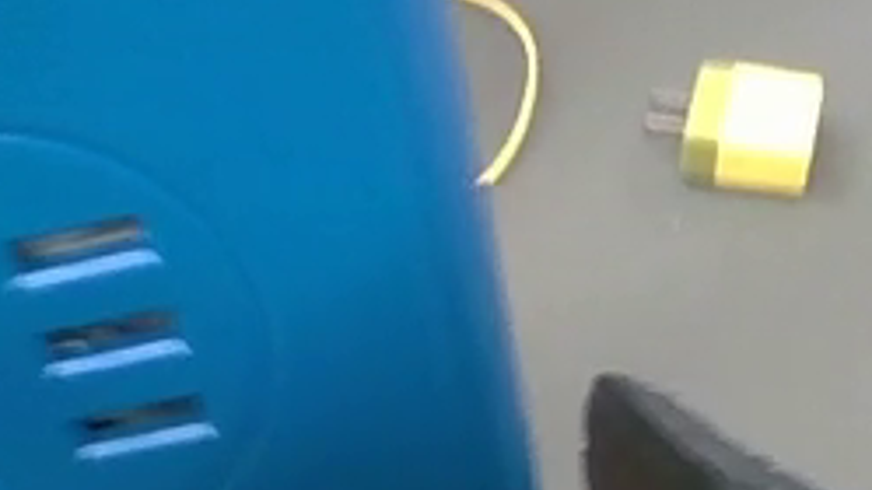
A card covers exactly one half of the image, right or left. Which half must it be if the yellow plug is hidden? right
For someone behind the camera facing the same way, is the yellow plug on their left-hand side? no
